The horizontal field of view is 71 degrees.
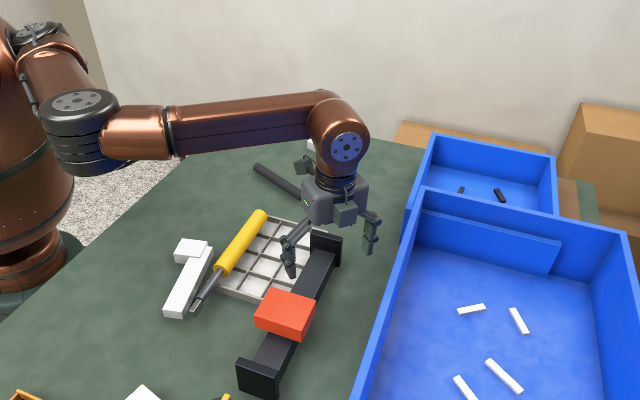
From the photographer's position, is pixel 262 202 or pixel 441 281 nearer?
pixel 441 281

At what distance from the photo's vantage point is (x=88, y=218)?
2.240m

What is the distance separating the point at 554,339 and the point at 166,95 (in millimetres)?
2457

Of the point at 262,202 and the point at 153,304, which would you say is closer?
the point at 153,304

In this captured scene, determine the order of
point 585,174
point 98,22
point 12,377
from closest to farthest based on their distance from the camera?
point 12,377, point 585,174, point 98,22

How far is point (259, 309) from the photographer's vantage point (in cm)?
78.6

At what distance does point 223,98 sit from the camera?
2.561 metres

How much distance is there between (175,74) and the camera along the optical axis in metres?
2.581

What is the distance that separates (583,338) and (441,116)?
1.475 m

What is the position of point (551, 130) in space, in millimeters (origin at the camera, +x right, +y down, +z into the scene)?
(1036, -311, 2023)

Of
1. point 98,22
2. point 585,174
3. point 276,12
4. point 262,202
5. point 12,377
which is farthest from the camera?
point 98,22

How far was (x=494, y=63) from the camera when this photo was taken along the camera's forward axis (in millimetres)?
1943

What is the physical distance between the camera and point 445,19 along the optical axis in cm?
191.0

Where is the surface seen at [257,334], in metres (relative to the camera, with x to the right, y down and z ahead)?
(-0.118, 0.254, 0.855)

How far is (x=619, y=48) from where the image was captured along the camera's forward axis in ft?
5.744

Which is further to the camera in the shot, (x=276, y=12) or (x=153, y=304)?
(x=276, y=12)

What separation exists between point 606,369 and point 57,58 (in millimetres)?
1085

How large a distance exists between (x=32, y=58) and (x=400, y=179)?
887mm

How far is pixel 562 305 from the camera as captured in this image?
911mm

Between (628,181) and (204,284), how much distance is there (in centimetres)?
168.0

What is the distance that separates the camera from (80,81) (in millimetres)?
700

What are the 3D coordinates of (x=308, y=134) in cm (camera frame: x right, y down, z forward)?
(-1.7, -9.9, 68.6)

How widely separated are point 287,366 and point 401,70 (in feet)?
5.385
